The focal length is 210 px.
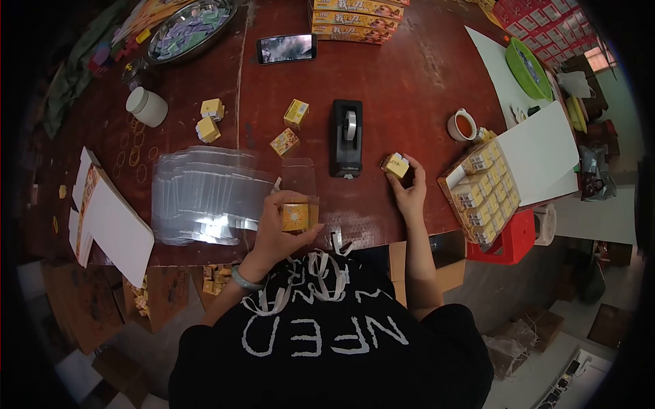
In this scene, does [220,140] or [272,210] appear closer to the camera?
[272,210]

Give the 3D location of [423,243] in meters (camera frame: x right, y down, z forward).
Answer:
(0.191, 0.074, 0.401)

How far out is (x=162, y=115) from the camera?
0.37m

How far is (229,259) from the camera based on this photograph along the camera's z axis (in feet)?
1.35

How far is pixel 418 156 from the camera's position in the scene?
0.45 metres

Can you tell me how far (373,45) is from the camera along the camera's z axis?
44.5 cm

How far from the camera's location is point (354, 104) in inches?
14.80

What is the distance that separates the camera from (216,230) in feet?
1.27

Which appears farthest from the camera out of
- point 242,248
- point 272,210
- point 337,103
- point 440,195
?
point 440,195

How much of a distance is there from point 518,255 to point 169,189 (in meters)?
1.38

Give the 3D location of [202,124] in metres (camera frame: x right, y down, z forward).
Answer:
(-0.273, -0.175, 0.354)

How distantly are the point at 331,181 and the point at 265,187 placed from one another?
5.53 inches

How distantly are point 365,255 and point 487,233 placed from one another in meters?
0.31

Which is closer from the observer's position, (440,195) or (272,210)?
(272,210)

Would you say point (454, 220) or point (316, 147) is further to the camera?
point (454, 220)

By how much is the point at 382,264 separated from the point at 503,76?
874 mm

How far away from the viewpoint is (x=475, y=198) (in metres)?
0.39

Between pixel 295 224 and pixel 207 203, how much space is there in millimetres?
203

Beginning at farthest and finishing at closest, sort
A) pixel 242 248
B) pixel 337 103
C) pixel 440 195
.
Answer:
pixel 440 195 > pixel 242 248 > pixel 337 103

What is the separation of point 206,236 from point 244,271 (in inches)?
5.37

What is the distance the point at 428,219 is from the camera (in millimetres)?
459

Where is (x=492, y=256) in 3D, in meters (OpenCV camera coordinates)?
(0.848, 0.261, 0.837)

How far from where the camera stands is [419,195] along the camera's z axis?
0.40 meters
